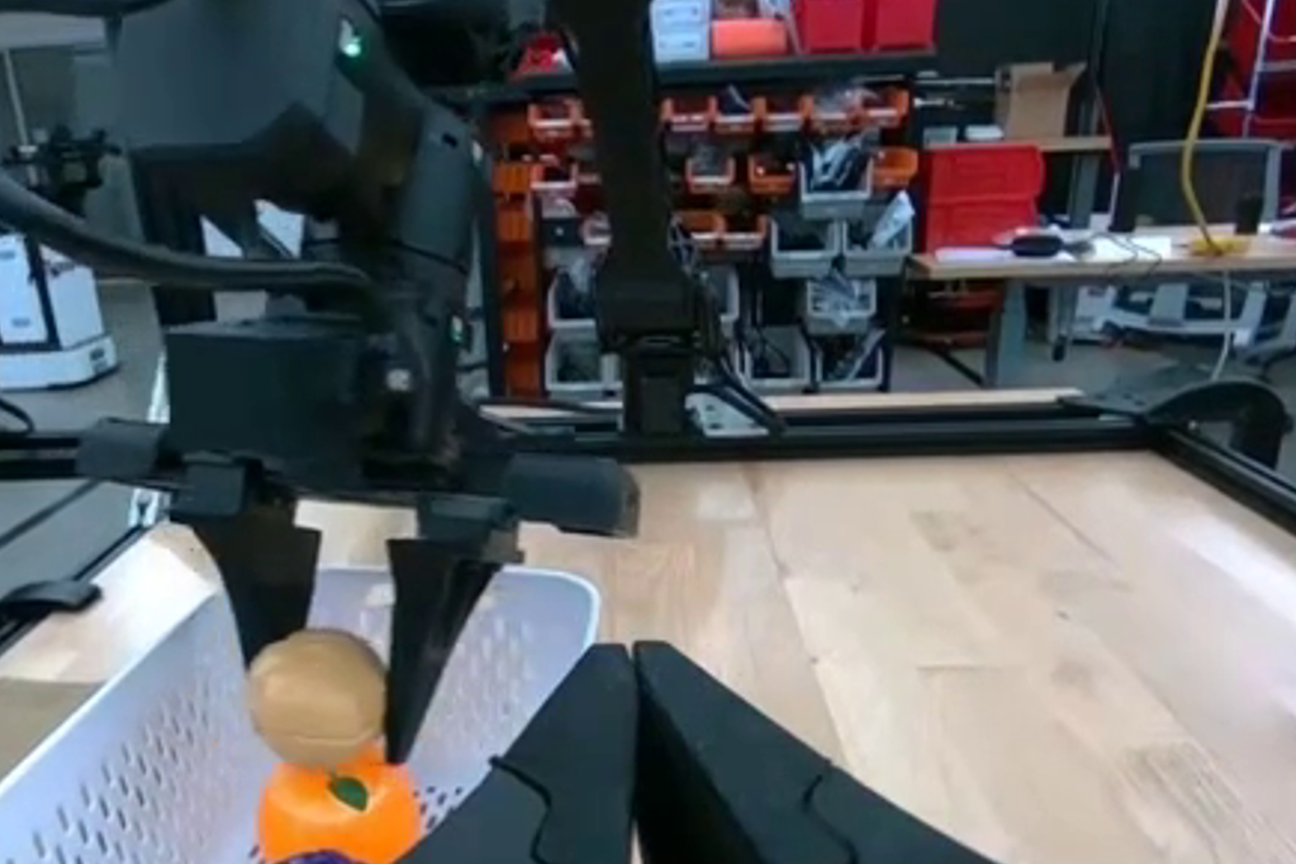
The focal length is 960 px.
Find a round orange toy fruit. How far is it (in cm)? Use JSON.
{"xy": [344, 811], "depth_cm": 29.8}
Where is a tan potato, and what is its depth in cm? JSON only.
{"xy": [320, 677], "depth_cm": 28.8}
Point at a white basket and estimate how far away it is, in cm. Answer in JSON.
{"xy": [126, 805], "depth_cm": 29.9}
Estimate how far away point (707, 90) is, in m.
2.070
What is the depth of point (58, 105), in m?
4.204
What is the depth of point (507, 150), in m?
2.348
